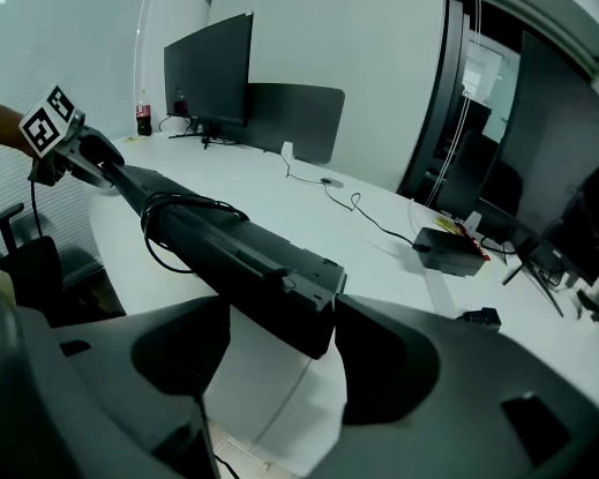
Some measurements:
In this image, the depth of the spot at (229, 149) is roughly 573 millimeters.
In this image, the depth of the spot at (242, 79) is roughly 375 millimeters.
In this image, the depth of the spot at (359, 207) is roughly 378 millimeters.
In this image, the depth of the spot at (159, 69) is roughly 534 millimeters.
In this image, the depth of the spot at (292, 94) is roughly 452 millimeters.
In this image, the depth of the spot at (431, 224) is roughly 392 millimeters.
